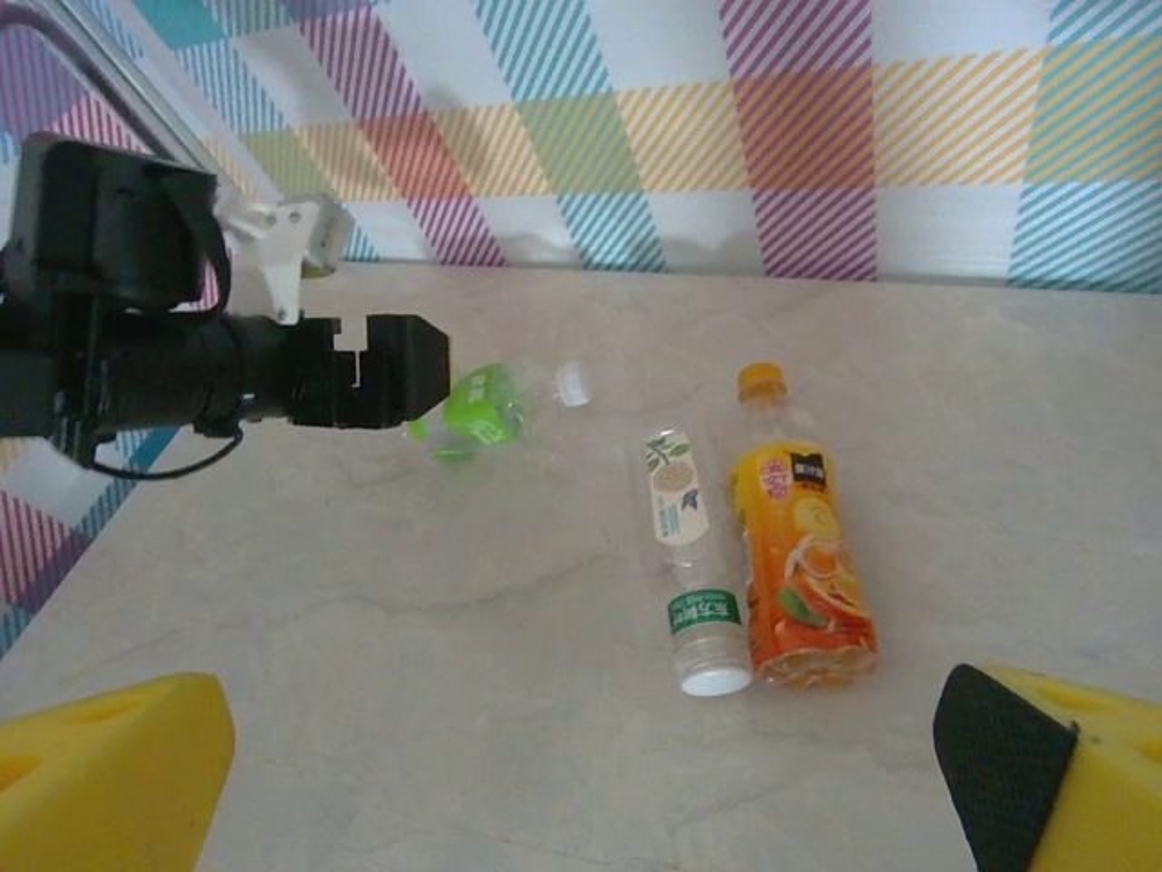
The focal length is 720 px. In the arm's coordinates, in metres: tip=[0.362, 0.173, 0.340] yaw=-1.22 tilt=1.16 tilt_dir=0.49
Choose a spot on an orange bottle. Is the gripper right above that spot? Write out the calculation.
Orange bottle: pixel (805, 564)
Spot straight below the gripper: below the image
Gap right in the image ≈ 0.037 m
Gap up in the image ≈ 0.151 m
Image right, in the arm's axes = (cos(yaw), sin(yaw)) = (cos(-1.22), sin(-1.22)) = (0.344, -0.939)
Image up, in the arm's axes = (-sin(yaw), cos(yaw)) = (0.939, 0.344)
Move = gap right * image right + gap up * image up = 0.037 * (0.344, -0.939) + 0.151 * (0.939, 0.344) = (0.155, 0.017) m
Target = tip + move = (0.362, 0.173) + (0.155, 0.017) = (0.517, 0.190) m
Distance to move = sqrt(0.155^2 + 0.017^2) = 0.156 m
Lined up (within 0.02 m)? 0.156 >= 0.02, so no
